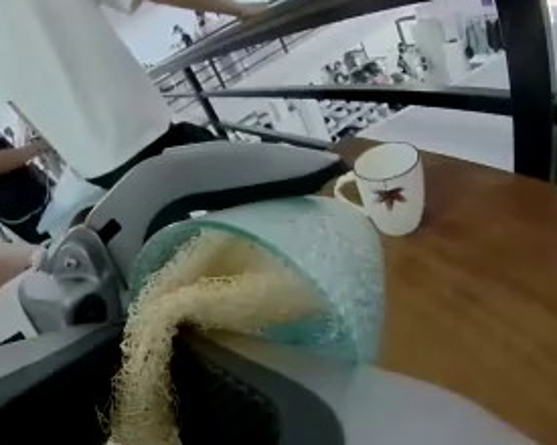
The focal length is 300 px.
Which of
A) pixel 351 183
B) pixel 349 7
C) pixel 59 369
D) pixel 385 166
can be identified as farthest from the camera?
pixel 349 7

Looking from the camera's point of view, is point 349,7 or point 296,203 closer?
point 296,203

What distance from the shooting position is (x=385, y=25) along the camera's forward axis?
14.353 feet

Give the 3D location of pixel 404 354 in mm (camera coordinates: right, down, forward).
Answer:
(124, 124, 303)

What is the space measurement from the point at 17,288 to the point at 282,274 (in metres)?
0.103

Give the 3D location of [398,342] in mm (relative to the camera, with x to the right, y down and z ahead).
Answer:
(121, 117, 315)

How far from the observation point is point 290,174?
0.123 metres

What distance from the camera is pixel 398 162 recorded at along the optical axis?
368 mm

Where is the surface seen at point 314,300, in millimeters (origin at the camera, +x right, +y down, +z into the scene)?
(11, 22, 94)

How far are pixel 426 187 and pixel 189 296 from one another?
1.453 feet

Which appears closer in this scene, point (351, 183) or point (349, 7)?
point (351, 183)

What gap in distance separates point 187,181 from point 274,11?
0.698 metres

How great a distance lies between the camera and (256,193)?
122 millimetres

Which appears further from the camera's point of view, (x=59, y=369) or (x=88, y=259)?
(x=88, y=259)

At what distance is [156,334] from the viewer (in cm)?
9.3

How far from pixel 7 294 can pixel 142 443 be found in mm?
78

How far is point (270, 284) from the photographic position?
10.9cm

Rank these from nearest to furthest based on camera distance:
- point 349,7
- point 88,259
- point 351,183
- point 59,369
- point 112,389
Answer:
1. point 59,369
2. point 112,389
3. point 88,259
4. point 351,183
5. point 349,7

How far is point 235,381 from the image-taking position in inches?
3.10

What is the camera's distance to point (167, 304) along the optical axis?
3.76 inches

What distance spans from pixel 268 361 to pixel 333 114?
4.289 meters

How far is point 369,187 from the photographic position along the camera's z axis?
0.373 meters

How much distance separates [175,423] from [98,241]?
3.06 inches
